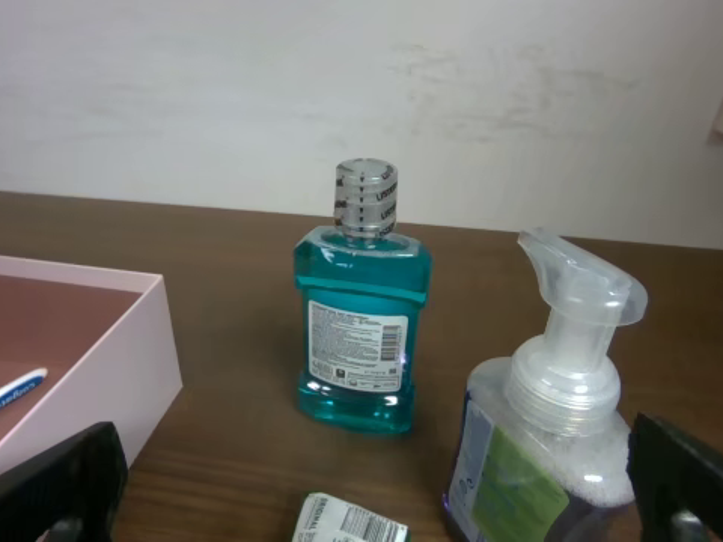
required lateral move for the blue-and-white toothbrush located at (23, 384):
Left
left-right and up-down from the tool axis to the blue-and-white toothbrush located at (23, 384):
Left by 232 mm; down by 140 mm
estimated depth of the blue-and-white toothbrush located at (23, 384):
334 mm
